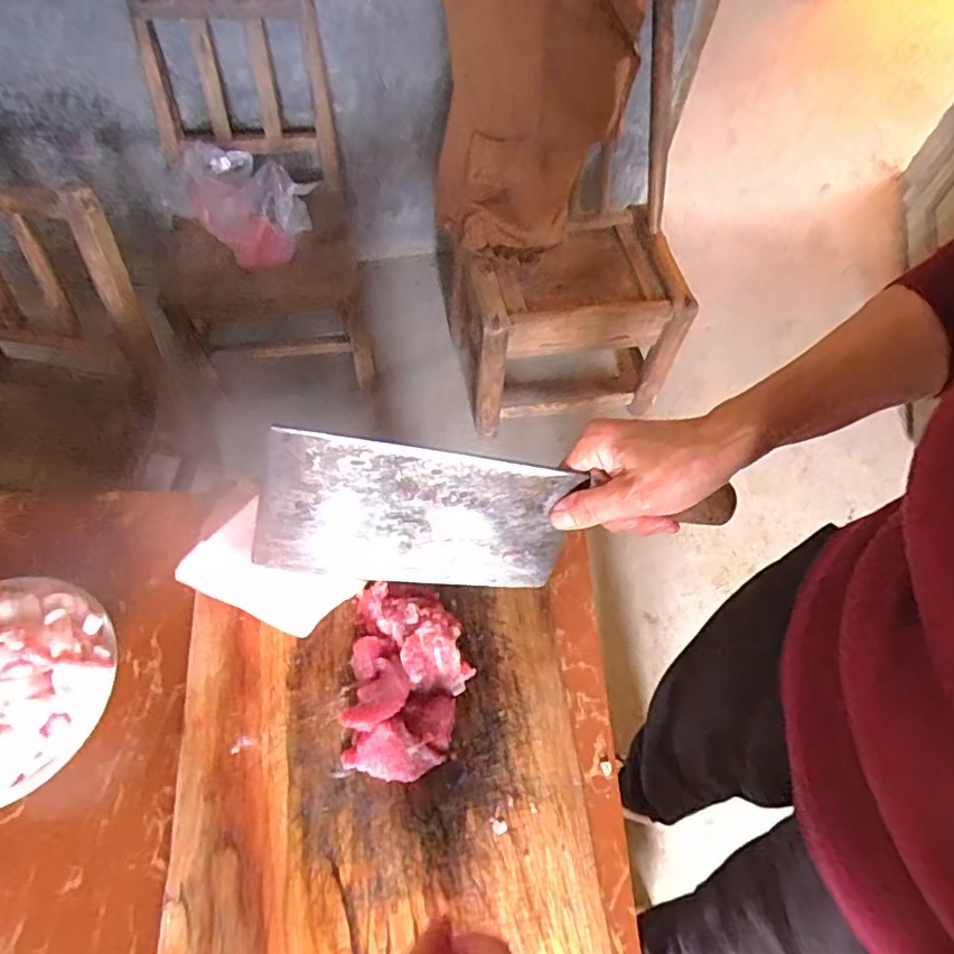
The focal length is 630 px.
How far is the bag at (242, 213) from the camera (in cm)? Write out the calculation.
Opposite edges: (173, 166), (307, 233)
Actual size ≈ 25.8 cm
Size in pixels = √((307 - 173)² + (233 - 166)²) = 150 px
Depth = focal length · actual size / size in pixels = 630 · 25.8 / 150 = 108.4 cm
